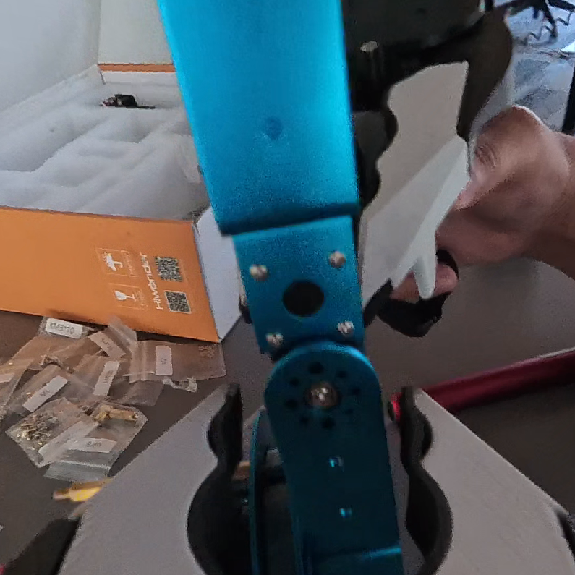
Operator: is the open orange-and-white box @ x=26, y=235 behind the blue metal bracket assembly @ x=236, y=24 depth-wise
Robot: Yes.
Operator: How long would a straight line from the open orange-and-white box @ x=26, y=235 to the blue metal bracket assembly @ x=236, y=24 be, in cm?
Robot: ~36.0 cm.
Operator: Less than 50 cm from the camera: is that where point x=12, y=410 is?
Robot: Yes.
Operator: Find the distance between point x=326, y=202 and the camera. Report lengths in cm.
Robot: ~11.6 cm.
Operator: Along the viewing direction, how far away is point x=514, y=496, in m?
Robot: ~0.089 m.
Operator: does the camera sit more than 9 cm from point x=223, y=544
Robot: Yes.
